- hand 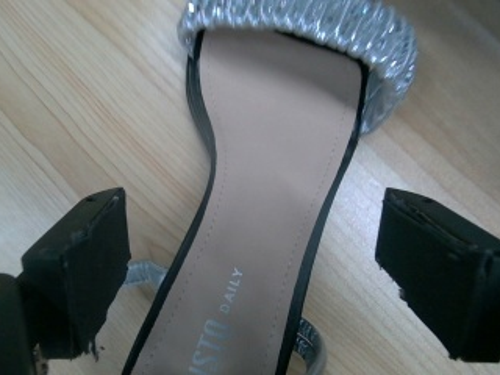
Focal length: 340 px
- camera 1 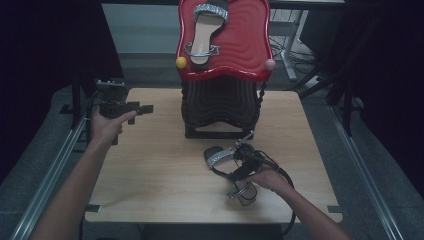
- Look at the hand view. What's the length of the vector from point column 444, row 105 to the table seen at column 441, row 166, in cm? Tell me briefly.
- approx 3.1 centimetres
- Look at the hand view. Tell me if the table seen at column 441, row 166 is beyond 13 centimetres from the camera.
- yes
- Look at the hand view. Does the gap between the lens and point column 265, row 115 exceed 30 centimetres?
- no
